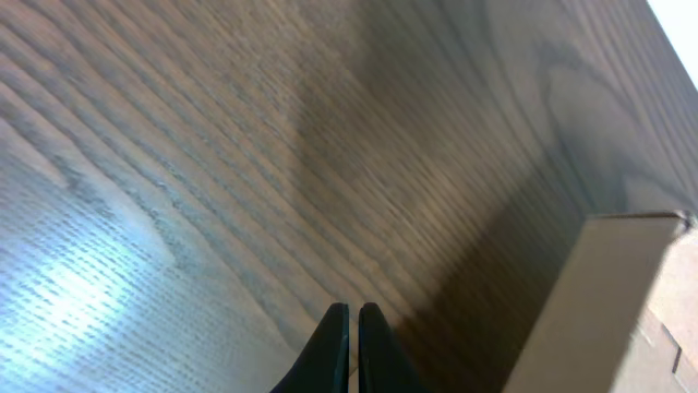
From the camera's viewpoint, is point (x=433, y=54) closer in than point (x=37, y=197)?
no
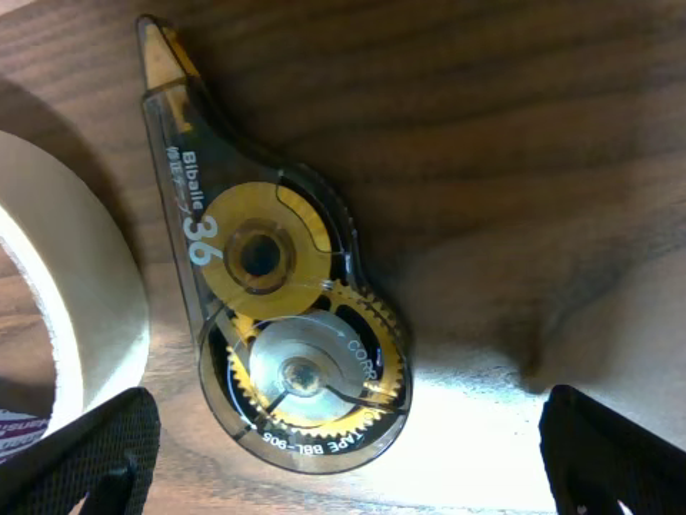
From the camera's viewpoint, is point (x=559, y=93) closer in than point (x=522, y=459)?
yes
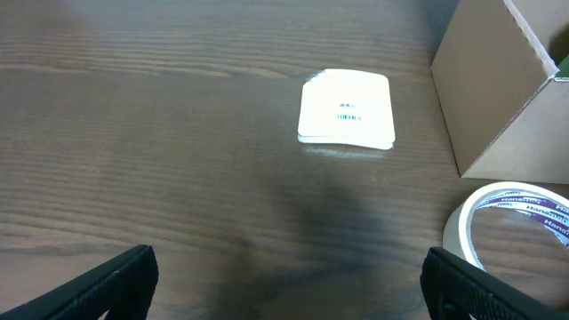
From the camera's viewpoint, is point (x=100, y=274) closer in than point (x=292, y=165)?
yes
